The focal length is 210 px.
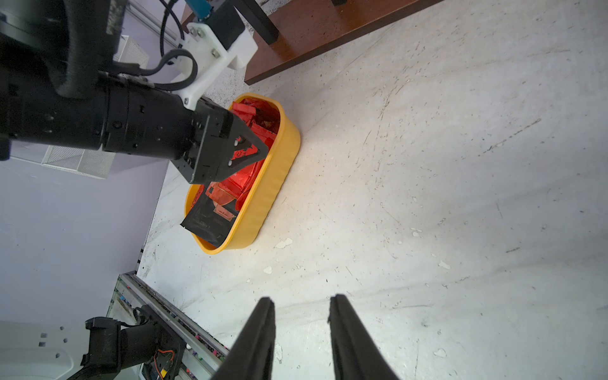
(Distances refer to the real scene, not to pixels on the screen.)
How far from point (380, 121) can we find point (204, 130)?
219mm

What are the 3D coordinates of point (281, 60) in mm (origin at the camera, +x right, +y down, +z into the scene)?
(-37, -232, 423)

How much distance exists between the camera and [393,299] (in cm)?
22.8

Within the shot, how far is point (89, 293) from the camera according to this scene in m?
0.60

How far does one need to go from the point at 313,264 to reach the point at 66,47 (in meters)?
0.28

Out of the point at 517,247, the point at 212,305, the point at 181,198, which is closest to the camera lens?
the point at 517,247

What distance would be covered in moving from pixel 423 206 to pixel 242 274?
292 millimetres

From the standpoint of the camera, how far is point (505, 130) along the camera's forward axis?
0.682ft

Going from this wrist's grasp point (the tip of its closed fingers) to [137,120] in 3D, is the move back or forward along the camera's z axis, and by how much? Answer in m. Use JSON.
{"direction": "forward", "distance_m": 0.068}

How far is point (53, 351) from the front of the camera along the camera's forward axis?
305 mm

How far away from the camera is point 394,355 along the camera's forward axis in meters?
0.22

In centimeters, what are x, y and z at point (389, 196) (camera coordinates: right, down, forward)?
(10.8, 1.3, 25.6)

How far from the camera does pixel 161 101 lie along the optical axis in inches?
6.91

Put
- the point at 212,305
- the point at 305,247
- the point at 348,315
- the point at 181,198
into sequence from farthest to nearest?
1. the point at 181,198
2. the point at 212,305
3. the point at 305,247
4. the point at 348,315

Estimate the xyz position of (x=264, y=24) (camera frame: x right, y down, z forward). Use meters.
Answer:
(-0.070, -0.294, 0.418)

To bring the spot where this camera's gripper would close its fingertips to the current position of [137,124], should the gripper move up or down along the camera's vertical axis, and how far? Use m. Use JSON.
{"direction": "up", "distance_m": 0.094}

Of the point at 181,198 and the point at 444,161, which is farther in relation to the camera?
the point at 181,198

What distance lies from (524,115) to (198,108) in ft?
1.00

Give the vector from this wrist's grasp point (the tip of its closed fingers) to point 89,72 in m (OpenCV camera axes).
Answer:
(-0.126, -0.113, 0.032)

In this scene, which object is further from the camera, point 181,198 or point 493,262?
point 181,198

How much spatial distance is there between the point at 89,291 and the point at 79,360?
0.37 meters

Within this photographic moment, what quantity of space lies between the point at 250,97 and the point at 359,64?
0.602ft

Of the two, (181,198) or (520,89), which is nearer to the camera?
(520,89)

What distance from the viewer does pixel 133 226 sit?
66.4 cm

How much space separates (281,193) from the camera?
356 mm

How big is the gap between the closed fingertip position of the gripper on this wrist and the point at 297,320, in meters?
0.22

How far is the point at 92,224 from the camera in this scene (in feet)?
1.94
